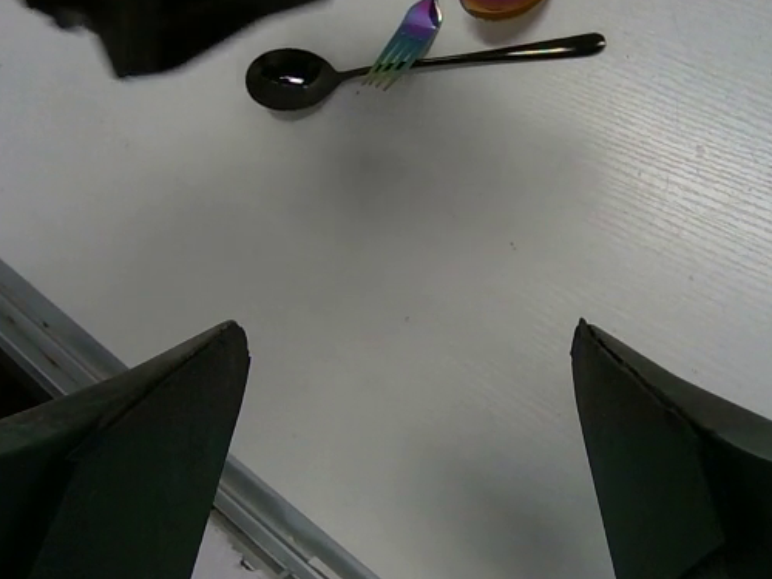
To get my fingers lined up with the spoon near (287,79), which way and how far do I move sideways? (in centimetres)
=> left 8.2 centimetres
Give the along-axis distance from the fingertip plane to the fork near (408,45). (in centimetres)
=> approximately 23.6 centimetres
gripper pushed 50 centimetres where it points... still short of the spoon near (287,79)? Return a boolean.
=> false
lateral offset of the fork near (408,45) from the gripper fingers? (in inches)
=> left 0.4 inches
